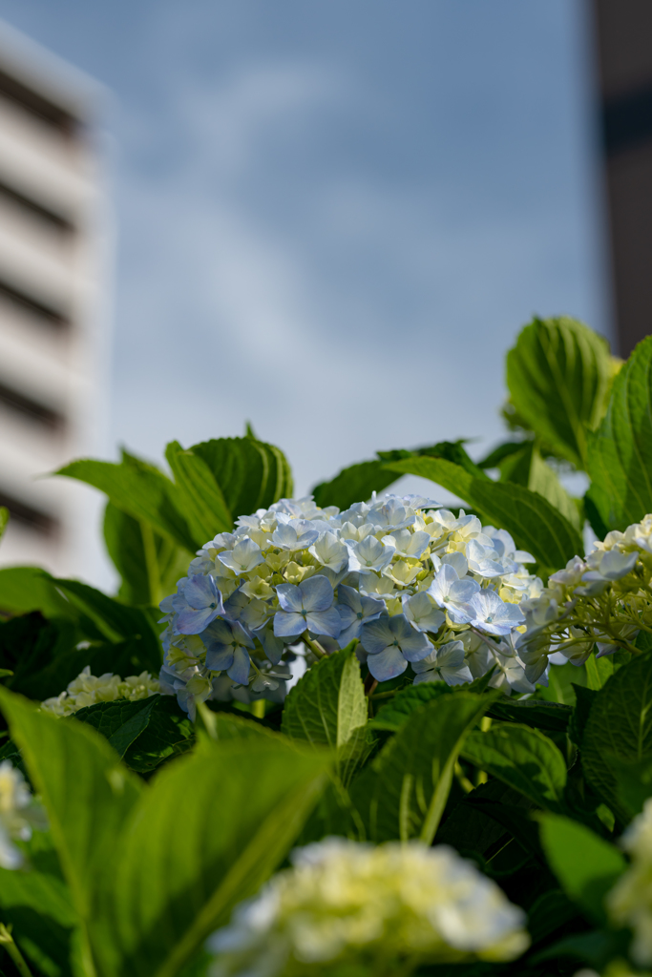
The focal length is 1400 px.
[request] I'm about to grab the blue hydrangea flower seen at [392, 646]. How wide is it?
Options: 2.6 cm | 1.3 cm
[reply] 2.6 cm
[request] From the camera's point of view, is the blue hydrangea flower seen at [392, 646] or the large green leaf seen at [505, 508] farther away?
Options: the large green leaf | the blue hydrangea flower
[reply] the large green leaf
